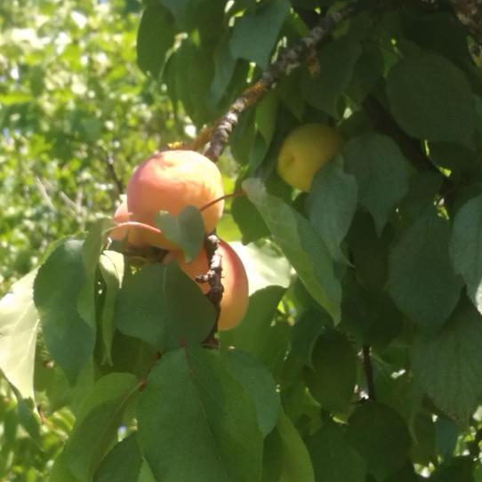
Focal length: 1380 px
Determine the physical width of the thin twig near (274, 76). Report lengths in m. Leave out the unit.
0.008
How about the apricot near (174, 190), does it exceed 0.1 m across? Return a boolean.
False
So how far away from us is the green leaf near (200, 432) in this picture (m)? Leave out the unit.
0.567
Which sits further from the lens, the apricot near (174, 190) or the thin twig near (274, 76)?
thin twig
